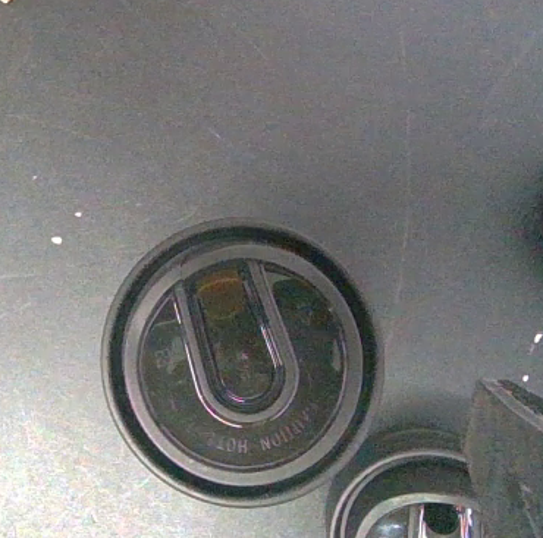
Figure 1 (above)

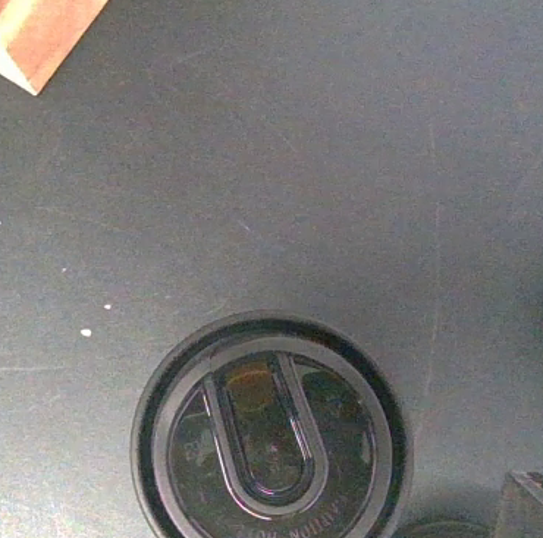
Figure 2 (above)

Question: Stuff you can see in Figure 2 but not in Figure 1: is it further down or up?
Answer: up

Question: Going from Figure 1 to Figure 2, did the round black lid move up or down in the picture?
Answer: down

